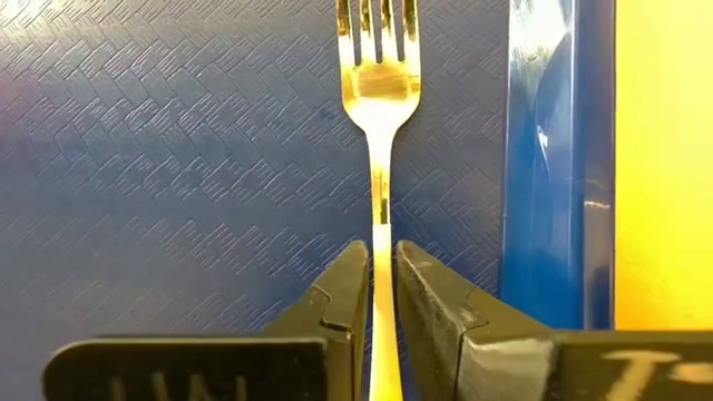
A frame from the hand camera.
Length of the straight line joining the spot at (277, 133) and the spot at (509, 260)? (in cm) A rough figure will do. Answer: ~9 centimeters
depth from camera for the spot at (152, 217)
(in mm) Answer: ~134 millimeters
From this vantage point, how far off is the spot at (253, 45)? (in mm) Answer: ~135 millimeters
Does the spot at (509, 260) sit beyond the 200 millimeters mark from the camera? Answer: nope
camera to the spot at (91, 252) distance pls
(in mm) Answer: ~137 millimeters
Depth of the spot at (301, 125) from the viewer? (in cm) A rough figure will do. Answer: ~13 centimeters
